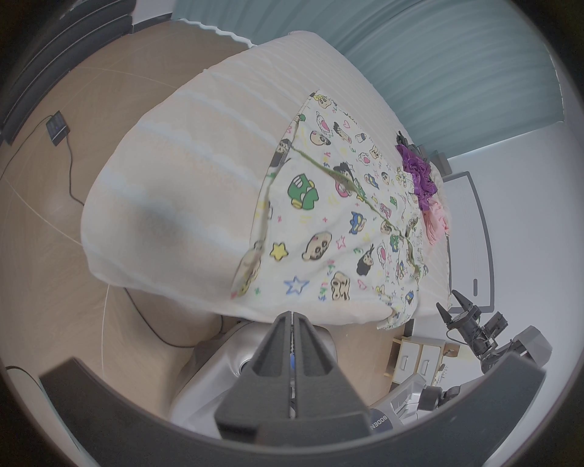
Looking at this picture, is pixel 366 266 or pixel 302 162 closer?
pixel 302 162

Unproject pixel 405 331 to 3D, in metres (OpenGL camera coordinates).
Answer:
(1.145, -0.988, -1.201)

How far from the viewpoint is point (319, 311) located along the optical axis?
20.5cm

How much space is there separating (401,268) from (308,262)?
0.320m

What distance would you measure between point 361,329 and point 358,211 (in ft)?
3.198

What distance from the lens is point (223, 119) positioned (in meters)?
0.166

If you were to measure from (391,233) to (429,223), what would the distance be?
0.499 metres

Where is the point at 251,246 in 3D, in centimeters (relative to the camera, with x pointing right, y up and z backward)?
(-4.1, -1.3, -15.8)

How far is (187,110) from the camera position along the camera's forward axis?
14.2cm

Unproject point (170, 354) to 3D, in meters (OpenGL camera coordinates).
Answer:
(-0.398, -0.400, -0.358)

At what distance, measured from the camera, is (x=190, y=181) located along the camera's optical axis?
0.441 feet

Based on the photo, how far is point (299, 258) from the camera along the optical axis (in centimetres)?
18.5

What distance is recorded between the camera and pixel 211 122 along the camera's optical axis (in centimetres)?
15.6

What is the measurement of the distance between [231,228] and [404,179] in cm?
62.6

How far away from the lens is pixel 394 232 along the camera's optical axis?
0.360 metres

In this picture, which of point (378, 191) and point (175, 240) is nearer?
point (175, 240)

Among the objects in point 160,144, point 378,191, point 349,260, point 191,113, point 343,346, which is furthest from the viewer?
point 343,346

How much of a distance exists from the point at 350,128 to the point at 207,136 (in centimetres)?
35.7

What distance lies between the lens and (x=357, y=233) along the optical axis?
24.4 centimetres

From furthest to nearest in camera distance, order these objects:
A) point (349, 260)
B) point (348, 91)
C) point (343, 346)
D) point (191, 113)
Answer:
point (343, 346)
point (348, 91)
point (349, 260)
point (191, 113)

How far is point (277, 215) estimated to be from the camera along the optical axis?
6.87 inches

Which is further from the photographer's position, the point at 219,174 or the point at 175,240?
the point at 219,174

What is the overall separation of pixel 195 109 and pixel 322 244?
0.787 feet
